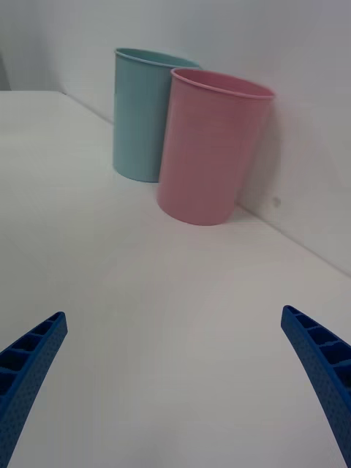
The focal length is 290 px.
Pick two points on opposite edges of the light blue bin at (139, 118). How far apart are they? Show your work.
Actual size ≈ 26.7 cm
Edges: (127, 177), (159, 53)
Apparent size = sqrt((159 - 127)^2 + (177 - 53)^2) = 128 px
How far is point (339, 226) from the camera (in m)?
0.459
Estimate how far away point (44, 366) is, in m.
0.115
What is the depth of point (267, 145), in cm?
50.5
